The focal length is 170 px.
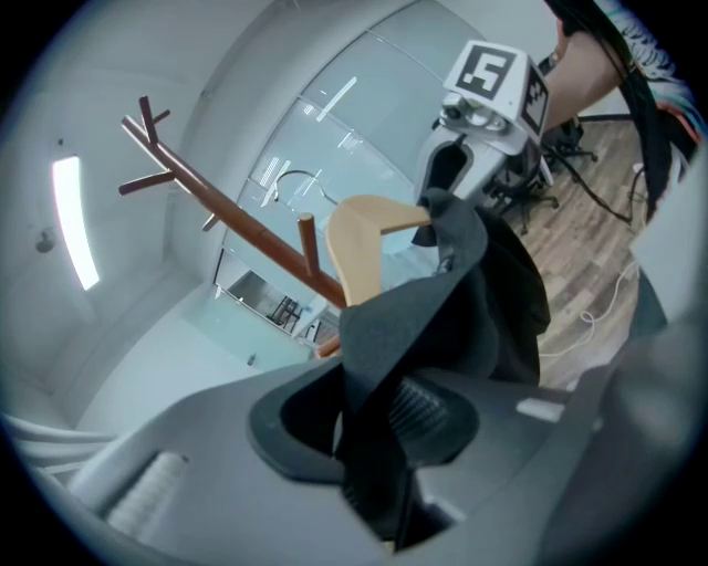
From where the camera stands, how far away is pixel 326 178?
166.3 cm

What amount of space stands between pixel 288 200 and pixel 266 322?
2.223 meters

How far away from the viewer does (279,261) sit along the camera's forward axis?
8.63 inches

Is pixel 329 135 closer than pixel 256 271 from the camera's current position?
Yes

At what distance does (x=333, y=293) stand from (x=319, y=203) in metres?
1.861

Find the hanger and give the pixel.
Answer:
(365, 237)

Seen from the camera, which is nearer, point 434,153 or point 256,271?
point 434,153

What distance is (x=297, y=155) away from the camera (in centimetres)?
153.2

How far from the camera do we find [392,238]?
1492 mm

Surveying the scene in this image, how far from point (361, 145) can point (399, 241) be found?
1.166 m

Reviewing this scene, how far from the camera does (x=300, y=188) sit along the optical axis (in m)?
1.723

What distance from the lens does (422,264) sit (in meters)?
1.181

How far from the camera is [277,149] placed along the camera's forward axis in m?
1.493

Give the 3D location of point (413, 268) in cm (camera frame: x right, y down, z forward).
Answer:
(43.1, -10.5, 123.4)

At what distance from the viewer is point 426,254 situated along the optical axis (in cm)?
113.1

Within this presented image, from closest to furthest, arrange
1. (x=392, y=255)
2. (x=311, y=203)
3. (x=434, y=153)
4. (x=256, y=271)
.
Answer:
(x=434, y=153)
(x=392, y=255)
(x=311, y=203)
(x=256, y=271)

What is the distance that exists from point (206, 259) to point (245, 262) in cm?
83.1

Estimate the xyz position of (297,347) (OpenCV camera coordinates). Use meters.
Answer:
(-1.141, 1.266, 2.978)
